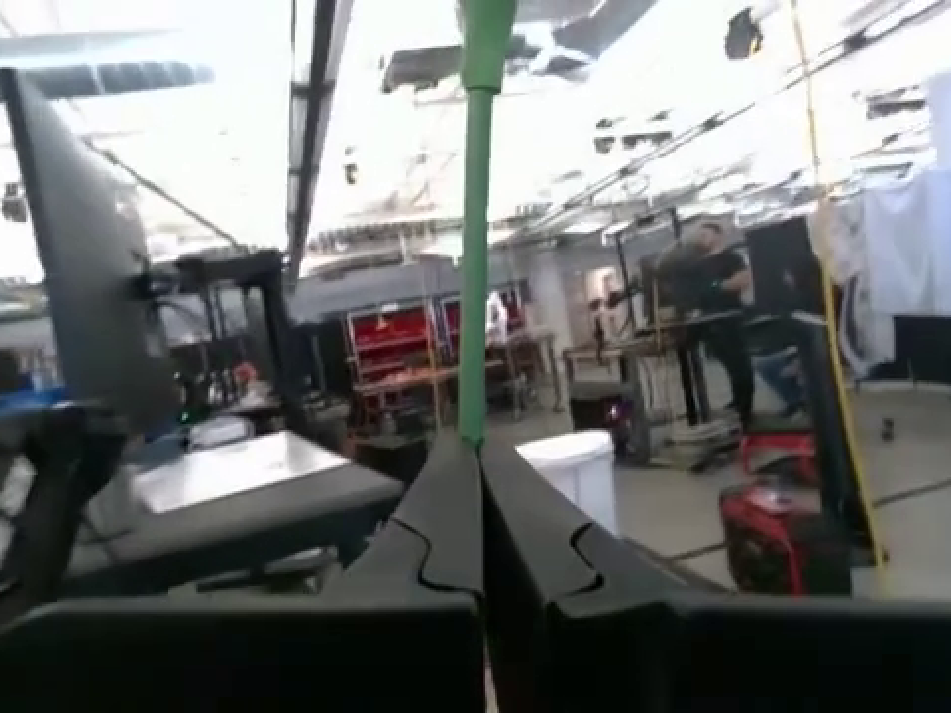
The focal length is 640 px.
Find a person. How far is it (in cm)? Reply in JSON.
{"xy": [704, 298], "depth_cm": 460.4}
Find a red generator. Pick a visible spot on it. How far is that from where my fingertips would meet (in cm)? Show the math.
Where the fingertips would meet: at (479, 470), depth ≈ 10.9 cm
Red generator: at (783, 525), depth ≈ 206.2 cm
Forward = object depth − fingertip depth = 206.2 − 10.9 = 195.3 cm
Right of the fingertips ≈ 118.1 cm
Down from the fingertips ≈ 51.4 cm
Distance = √(forward² + right² + down²) = √(195.3² + 118.1² + 51.4²) = 233.9 cm
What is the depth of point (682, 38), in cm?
423.4
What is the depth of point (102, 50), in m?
3.074
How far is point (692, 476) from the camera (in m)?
3.947
